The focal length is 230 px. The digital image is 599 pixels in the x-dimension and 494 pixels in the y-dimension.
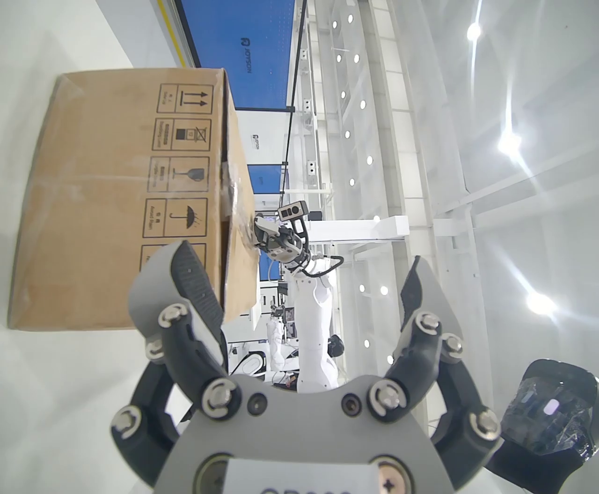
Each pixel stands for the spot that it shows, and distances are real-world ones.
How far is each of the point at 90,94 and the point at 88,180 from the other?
0.087 meters

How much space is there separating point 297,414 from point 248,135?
12.340ft

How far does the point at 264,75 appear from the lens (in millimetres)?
2341

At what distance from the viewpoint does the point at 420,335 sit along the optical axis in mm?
70

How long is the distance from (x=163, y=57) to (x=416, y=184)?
4.983 m

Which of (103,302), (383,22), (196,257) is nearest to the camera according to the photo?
(196,257)

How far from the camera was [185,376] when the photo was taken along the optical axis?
6.5cm

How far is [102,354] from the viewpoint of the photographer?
0.814 feet

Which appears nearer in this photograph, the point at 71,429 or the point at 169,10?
the point at 71,429

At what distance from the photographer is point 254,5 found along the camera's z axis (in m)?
1.696

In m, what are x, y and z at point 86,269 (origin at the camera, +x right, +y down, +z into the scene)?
(-0.163, 0.017, 0.158)

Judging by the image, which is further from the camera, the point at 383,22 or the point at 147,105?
the point at 383,22

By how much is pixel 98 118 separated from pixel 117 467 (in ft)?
1.295

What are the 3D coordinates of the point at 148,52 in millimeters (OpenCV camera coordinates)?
(-1099, -1361, 1446)

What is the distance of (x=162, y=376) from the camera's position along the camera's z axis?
0.072 meters

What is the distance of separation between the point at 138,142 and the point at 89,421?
29.1 centimetres

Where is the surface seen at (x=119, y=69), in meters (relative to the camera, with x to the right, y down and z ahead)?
(-0.175, -0.166, 0.192)

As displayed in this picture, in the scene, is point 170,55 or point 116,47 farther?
point 170,55

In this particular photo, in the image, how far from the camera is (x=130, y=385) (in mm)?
296

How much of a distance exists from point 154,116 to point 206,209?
0.328 feet

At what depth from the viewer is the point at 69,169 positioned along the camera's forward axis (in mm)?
171

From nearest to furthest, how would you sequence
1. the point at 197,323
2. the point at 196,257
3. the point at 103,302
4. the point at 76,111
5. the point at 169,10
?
the point at 197,323, the point at 196,257, the point at 103,302, the point at 76,111, the point at 169,10

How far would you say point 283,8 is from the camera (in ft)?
5.647
